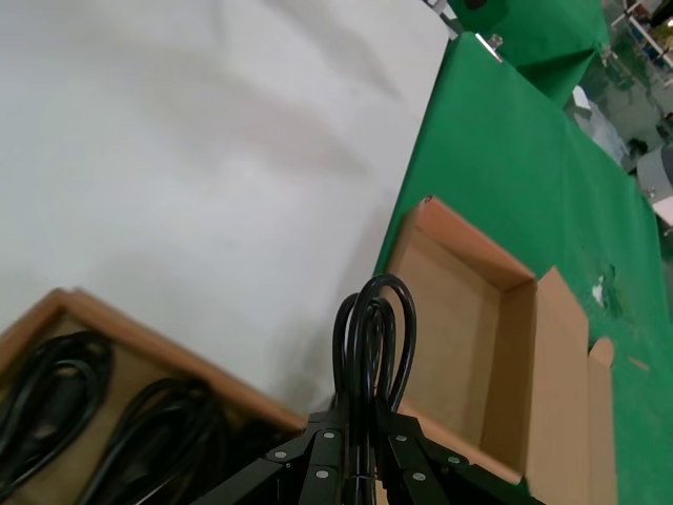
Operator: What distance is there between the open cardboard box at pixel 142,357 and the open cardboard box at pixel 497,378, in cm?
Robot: About 37.4 cm
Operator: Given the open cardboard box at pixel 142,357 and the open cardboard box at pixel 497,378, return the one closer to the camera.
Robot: The open cardboard box at pixel 142,357
